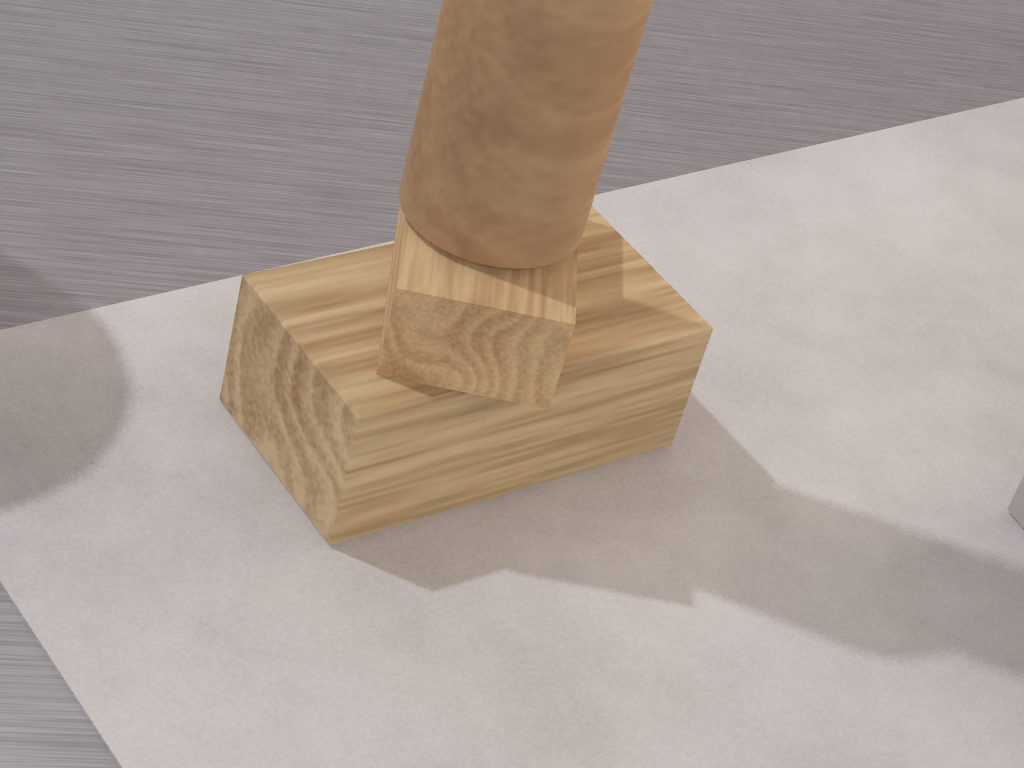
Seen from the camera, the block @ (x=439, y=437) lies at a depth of 41.6 cm.
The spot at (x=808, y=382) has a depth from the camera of 49.3 cm.
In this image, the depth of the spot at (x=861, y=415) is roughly 48.8 cm.
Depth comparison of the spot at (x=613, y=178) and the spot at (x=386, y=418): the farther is the spot at (x=613, y=178).
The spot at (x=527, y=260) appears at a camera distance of 40.6 cm.
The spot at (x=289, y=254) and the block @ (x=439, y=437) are 8.9 cm apart.
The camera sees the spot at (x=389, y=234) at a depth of 50.2 cm.
